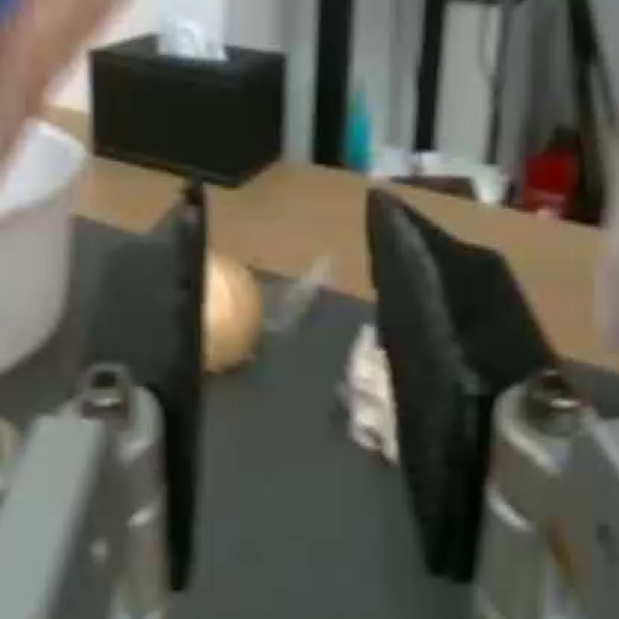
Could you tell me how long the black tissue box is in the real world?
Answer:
236 millimeters
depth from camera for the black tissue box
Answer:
836 millimeters
